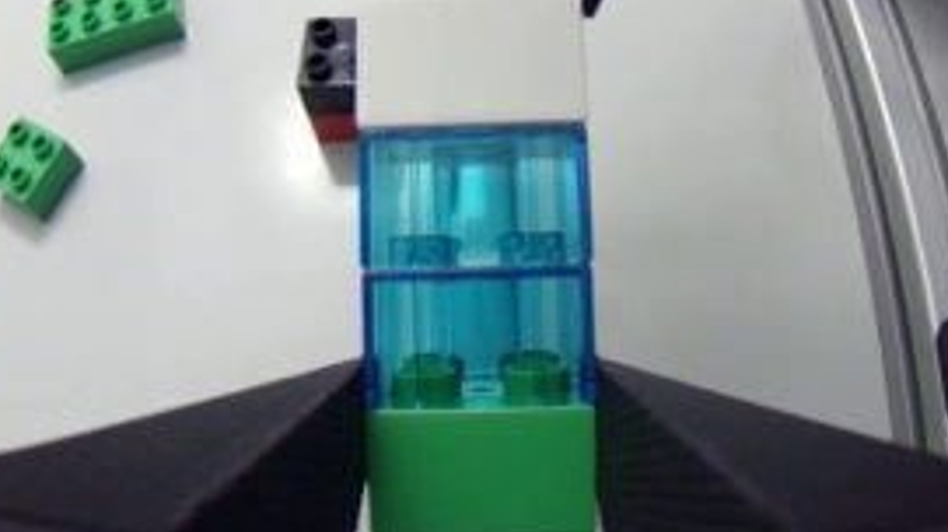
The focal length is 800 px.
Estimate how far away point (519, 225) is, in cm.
10.9
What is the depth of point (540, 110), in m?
0.11
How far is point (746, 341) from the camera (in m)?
0.26
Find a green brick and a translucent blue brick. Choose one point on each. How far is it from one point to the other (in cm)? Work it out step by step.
Green brick: at (484, 474), depth ~ 10.0 cm
Translucent blue brick: at (477, 190), depth ~ 10.9 cm
Gap across the image ~ 3.8 cm
Depth gap = 10.9 - 10.0 = 0.9 cm
Total distance = sqrt(gap across the image**2 + depth gap**2) = sqrt(3.8**2 + 0.9**2) = 3.9 cm
